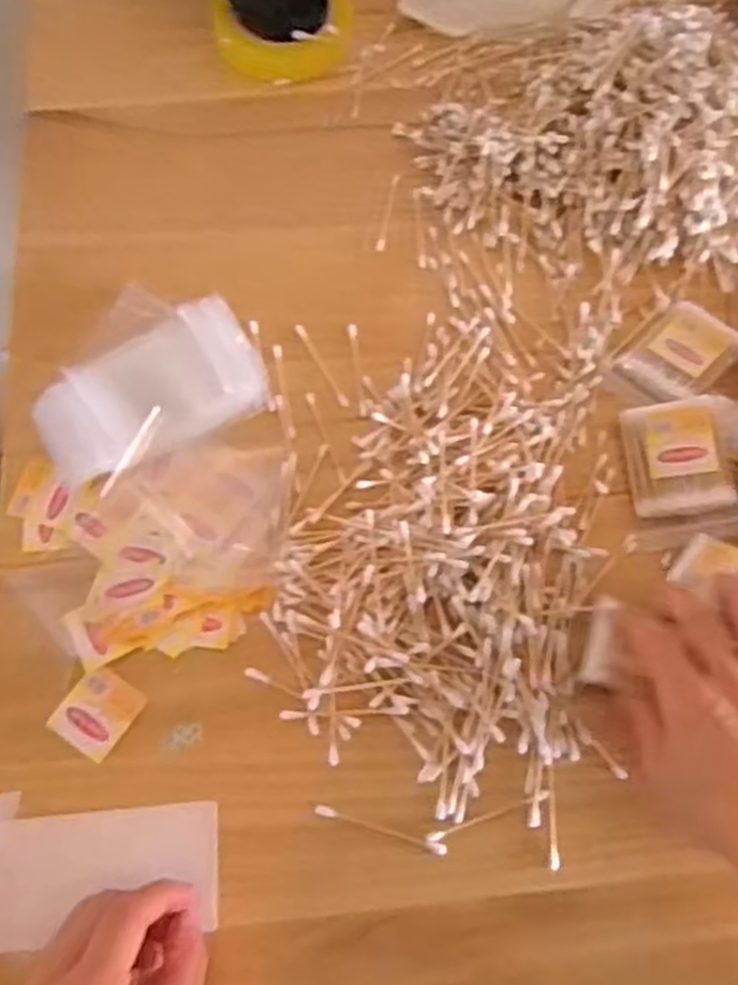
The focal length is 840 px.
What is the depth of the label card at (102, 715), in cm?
49.6
